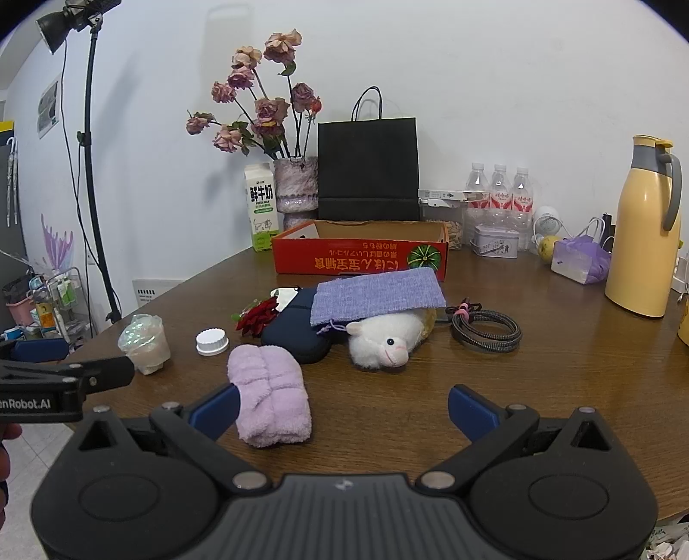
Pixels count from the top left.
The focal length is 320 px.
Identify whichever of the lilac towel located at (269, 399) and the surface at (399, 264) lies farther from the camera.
surface at (399, 264)
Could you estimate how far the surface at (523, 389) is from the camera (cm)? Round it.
27
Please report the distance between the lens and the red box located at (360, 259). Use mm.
562
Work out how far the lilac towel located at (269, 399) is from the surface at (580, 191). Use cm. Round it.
93
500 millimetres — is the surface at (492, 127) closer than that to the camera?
No.
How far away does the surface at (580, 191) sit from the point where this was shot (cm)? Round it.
67
